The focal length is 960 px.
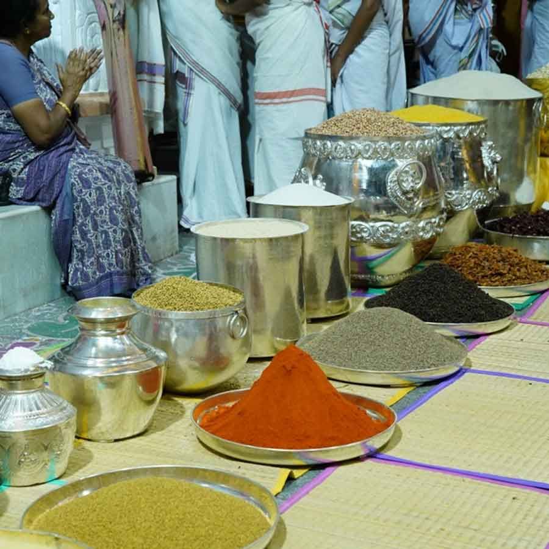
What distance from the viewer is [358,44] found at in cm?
454

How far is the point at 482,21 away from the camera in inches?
190

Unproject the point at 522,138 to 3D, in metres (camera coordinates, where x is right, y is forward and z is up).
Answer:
(0.84, 3.25, 0.46)

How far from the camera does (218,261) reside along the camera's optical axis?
77.8 inches

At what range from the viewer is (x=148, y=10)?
13.3 feet

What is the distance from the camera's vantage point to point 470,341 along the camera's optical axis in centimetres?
216

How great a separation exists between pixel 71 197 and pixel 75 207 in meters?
0.04

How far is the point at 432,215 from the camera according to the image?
2572 mm

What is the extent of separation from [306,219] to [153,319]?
624 mm

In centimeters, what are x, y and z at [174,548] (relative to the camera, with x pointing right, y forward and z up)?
(-12, 117, -33)

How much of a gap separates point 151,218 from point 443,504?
2.51 metres

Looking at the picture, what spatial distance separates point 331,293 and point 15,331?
3.34ft

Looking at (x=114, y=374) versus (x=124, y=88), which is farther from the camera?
(x=124, y=88)

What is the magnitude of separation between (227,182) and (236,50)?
59 centimetres

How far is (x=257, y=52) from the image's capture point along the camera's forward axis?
4.32m

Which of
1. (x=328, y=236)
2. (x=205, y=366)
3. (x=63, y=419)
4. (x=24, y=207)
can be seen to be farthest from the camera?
(x=24, y=207)

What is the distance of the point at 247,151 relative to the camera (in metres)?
4.88

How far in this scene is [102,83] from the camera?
3.74m

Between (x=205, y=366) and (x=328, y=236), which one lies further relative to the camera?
(x=328, y=236)

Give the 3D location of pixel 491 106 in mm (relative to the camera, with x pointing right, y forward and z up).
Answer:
(720, 3182, 556)

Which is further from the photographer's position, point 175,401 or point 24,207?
point 24,207

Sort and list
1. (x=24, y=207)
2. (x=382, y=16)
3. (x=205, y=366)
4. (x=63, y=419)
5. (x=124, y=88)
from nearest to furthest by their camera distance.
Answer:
(x=63, y=419)
(x=205, y=366)
(x=24, y=207)
(x=124, y=88)
(x=382, y=16)

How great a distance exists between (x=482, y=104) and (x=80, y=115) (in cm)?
143
